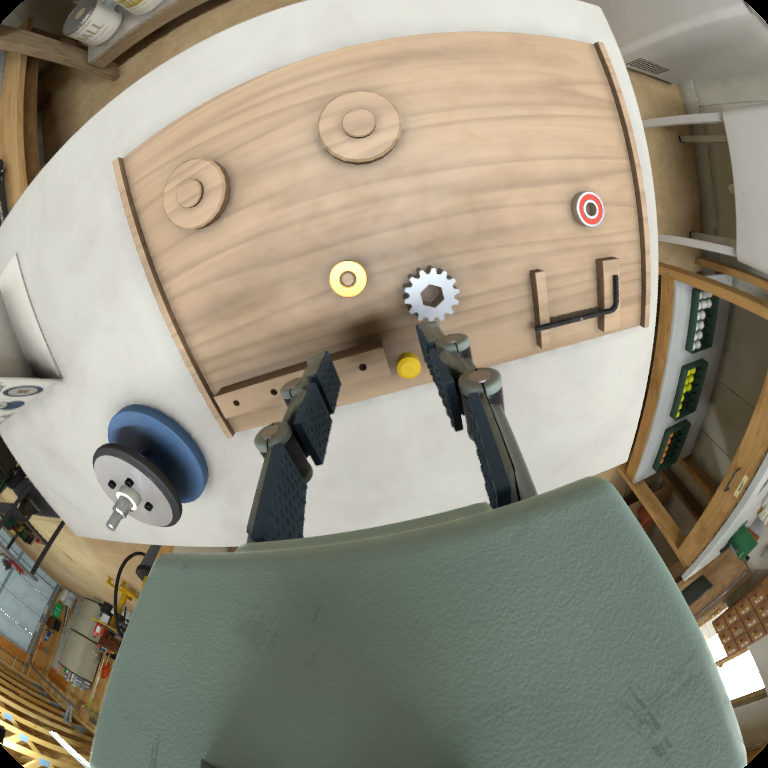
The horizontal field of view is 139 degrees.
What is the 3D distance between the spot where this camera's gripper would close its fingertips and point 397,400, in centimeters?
13.3

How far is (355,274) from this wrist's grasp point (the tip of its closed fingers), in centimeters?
8.9

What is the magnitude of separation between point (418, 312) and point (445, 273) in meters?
0.036

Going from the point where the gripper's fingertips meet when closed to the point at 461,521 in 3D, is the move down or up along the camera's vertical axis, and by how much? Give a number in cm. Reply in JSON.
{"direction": "down", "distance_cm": 2.8}

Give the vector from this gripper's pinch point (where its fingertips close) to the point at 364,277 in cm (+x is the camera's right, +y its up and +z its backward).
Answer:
(-1.1, 7.0, -5.1)

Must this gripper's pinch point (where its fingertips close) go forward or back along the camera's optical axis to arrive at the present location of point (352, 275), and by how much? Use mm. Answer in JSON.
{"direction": "forward", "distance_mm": 50}

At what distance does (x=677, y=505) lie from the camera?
1471 millimetres

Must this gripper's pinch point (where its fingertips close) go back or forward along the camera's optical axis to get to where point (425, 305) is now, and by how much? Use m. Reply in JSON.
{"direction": "forward", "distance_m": 0.060}

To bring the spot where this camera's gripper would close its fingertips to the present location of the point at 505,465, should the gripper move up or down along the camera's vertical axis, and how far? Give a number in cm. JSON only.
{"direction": "down", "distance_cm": 2.7}

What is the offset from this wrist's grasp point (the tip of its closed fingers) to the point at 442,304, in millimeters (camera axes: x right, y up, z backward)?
(47, 52, -60)

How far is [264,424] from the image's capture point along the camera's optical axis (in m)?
0.297

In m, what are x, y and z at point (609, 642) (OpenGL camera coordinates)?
(0.025, -0.029, -0.020)

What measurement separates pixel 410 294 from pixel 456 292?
35 millimetres

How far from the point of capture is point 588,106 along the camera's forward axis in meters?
0.158

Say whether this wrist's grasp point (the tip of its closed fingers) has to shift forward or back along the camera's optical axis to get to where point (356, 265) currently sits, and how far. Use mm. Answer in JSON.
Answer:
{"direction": "forward", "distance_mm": 47}

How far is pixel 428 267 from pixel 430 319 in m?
0.040

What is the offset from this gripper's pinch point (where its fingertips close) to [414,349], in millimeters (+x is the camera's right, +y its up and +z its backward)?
(29, 22, -96)

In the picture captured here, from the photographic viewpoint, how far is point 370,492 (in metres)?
0.359

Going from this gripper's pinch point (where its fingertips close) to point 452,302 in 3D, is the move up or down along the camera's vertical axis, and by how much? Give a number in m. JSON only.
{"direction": "up", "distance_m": 0.054}

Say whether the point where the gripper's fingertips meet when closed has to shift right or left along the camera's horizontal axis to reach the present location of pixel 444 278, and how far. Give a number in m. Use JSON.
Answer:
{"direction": "right", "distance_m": 0.048}
